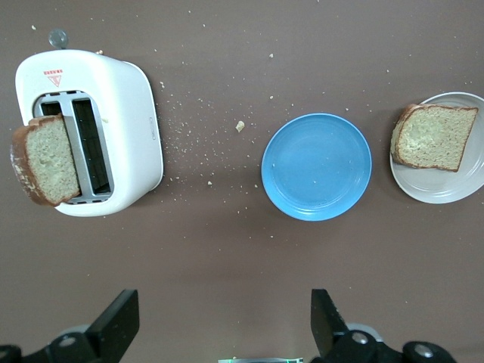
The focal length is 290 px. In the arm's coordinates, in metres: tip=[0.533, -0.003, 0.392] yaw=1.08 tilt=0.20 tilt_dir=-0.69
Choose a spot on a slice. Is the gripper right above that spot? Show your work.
Slice: at (41, 153)
Where the gripper would land: (246, 157)
Gap right in the picture ≈ -0.236 m
Gap up in the picture ≈ 0.051 m
Picture right, in the arm's axes = (cos(yaw), sin(yaw)) = (cos(1.08), sin(1.08)) = (0.471, 0.882)
Picture up, in the arm's axes = (-sin(yaw), cos(yaw)) = (-0.882, 0.471)
Move = gap right × picture right + gap up × picture up = -0.236 × (0.471, 0.882) + 0.051 × (-0.882, 0.471) = (-0.156, -0.184) m
New position = tip + move = (0.533, -0.003) + (-0.156, -0.184) = (0.377, -0.187) m
Length of the move = √((-0.156)² + (-0.184)²) = 0.241 m
Lined up (within 0.02 m)? 0.241 ≥ 0.02, so no
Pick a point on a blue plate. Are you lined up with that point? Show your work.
Blue plate: at (316, 160)
Where the gripper would land: (246, 157)
Gap right in the picture ≈ 0.128 m
Gap up in the picture ≈ -0.006 m
Picture right, in the arm's axes = (cos(yaw), sin(yaw)) = (cos(1.08), sin(1.08)) = (0.471, 0.882)
Picture up, in the arm's axes = (-sin(yaw), cos(yaw)) = (-0.882, 0.471)
Move = gap right × picture right + gap up × picture up = 0.128 × (0.471, 0.882) + (-0.006) × (-0.882, 0.471) = (0.066, 0.110) m
New position = tip + move = (0.533, -0.003) + (0.066, 0.110) = (0.599, 0.107) m
Length of the move = √(0.066² + 0.110²) = 0.128 m
Lined up (within 0.02 m)? 0.128 ≥ 0.02, so no
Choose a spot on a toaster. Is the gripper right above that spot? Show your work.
Toaster: at (101, 94)
Where the gripper would land: (246, 157)
Gap right in the picture ≈ -0.177 m
Gap up in the picture ≈ 0.116 m
Picture right, in the arm's axes = (cos(yaw), sin(yaw)) = (cos(1.08), sin(1.08)) = (0.471, 0.882)
Picture up, in the arm's axes = (-sin(yaw), cos(yaw)) = (-0.882, 0.471)
Move = gap right × picture right + gap up × picture up = -0.177 × (0.471, 0.882) + 0.116 × (-0.882, 0.471) = (-0.186, -0.101) m
New position = tip + move = (0.533, -0.003) + (-0.186, -0.101) = (0.347, -0.104) m
Length of the move = √((-0.186)² + (-0.101)²) = 0.212 m
Lined up (within 0.02 m)? 0.212 ≥ 0.02, so no
